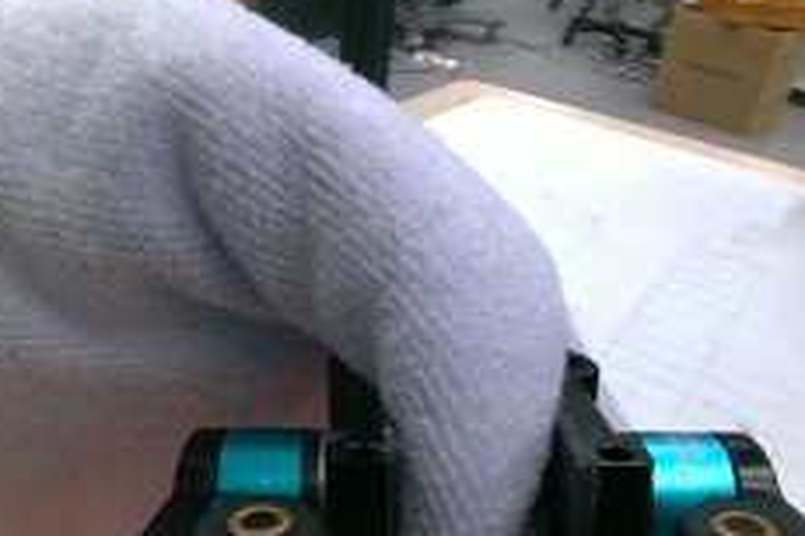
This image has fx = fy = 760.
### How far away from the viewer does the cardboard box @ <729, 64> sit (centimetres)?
Around 268.1 centimetres

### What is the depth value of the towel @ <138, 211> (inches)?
Around 3.3 inches

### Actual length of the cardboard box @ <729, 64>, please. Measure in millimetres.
Around 456 millimetres

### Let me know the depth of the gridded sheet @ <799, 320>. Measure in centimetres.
Around 45.5 centimetres

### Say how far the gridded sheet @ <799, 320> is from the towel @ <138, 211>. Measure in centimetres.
Around 46.4 centimetres

